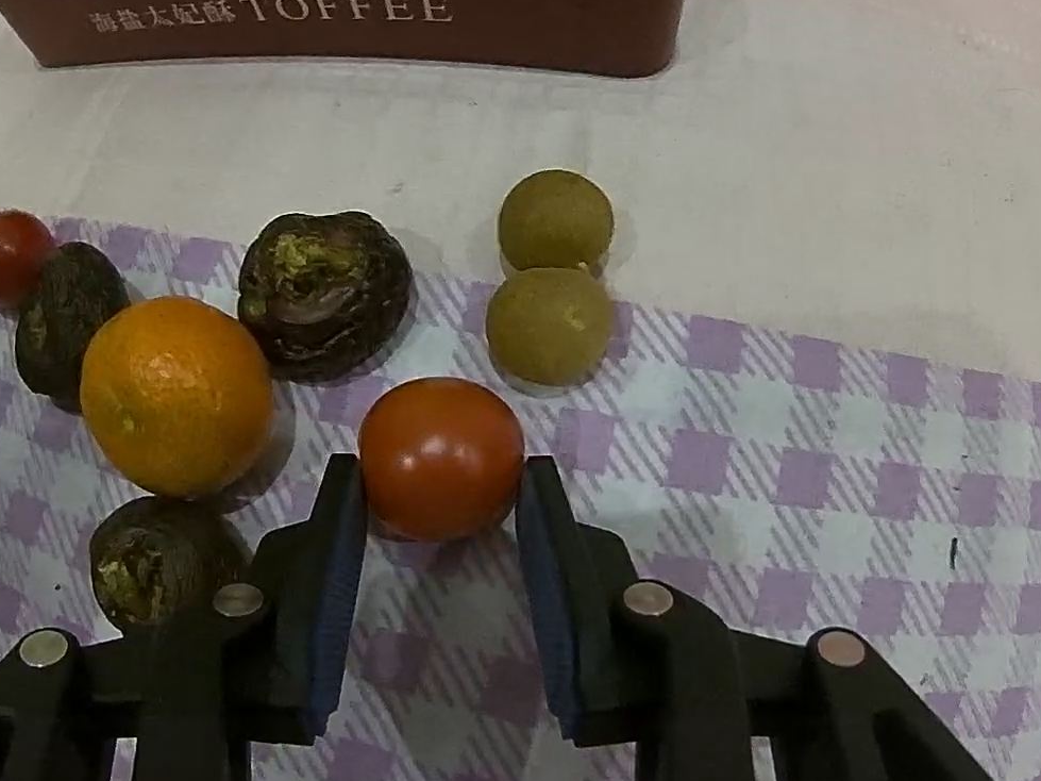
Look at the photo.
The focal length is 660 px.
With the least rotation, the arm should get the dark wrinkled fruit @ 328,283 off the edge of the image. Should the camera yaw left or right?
right
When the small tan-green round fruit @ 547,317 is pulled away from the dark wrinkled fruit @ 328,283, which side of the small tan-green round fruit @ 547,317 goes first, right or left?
right
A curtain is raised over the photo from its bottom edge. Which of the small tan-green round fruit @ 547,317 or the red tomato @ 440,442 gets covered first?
the red tomato
